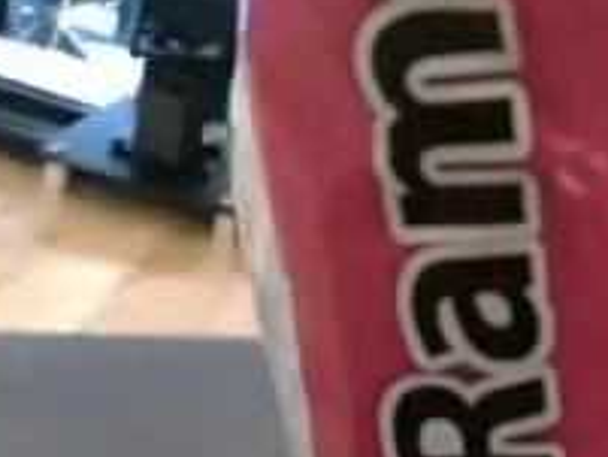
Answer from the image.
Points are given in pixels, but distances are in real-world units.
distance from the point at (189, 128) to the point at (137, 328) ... 15.0 centimetres.
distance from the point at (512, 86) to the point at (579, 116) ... 0.4 centimetres.
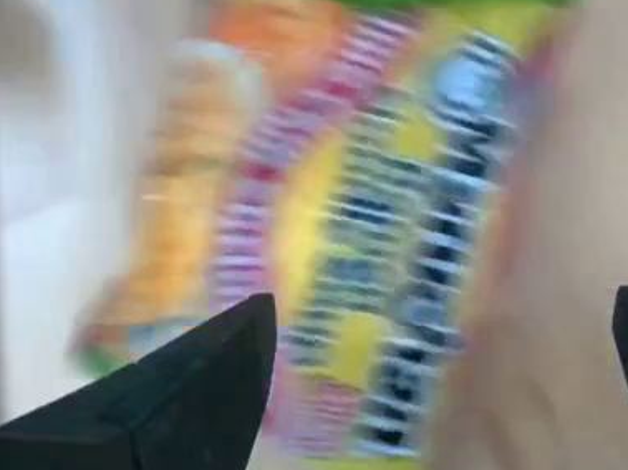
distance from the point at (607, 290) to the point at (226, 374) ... 9.7 centimetres.
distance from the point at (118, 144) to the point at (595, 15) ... 16.9 centimetres.
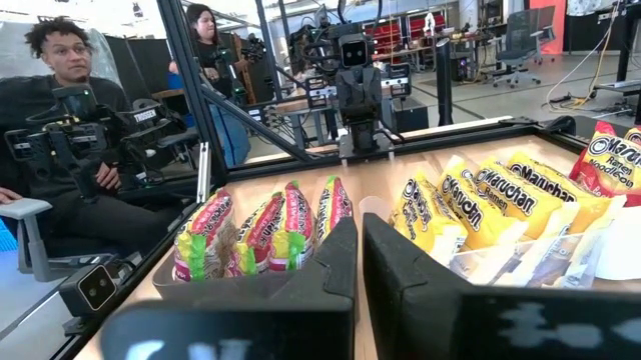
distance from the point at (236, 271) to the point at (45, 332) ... 186.8 centimetres.
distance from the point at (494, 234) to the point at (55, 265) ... 165.5 centimetres.
